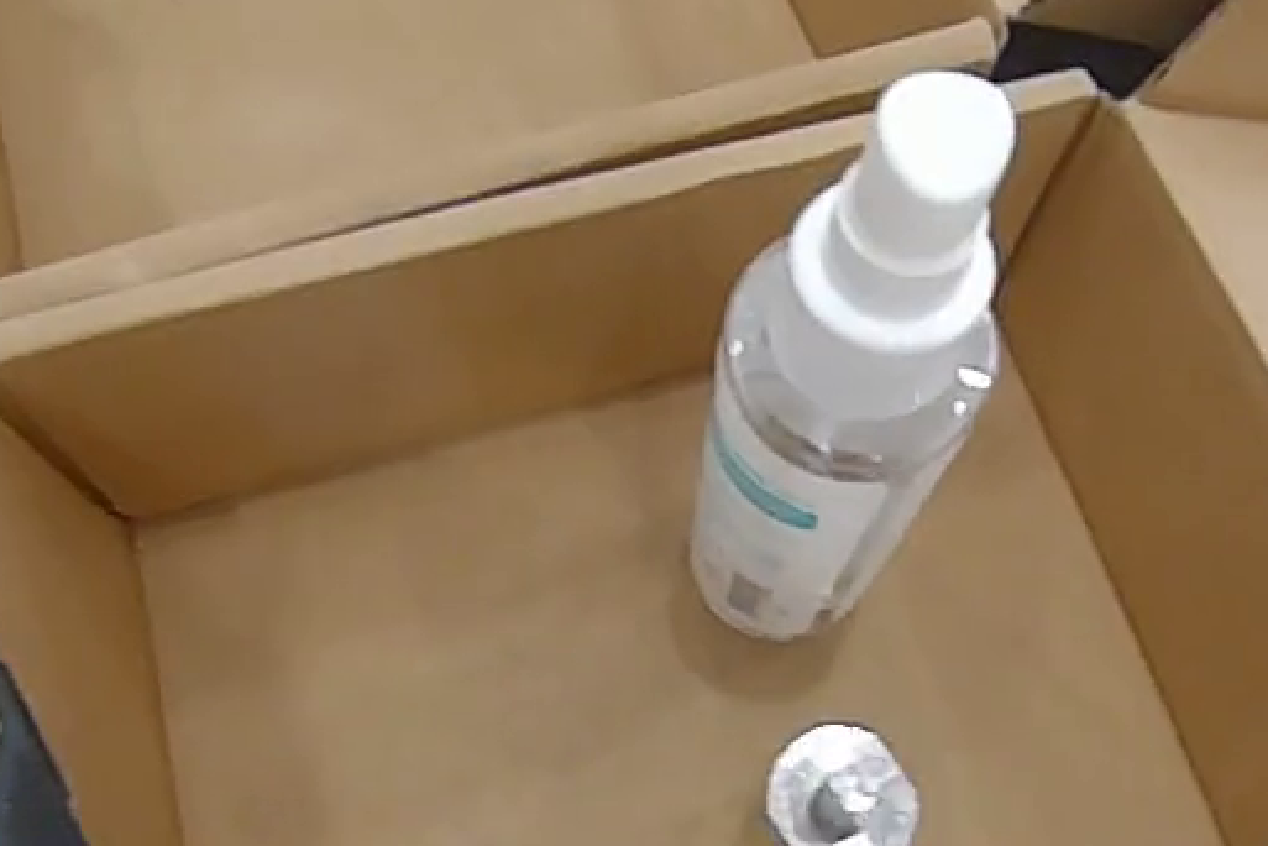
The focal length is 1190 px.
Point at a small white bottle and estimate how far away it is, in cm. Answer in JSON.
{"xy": [863, 347], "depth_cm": 14.6}
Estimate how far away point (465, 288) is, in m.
0.216
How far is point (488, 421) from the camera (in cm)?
26.1
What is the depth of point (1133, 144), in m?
0.215
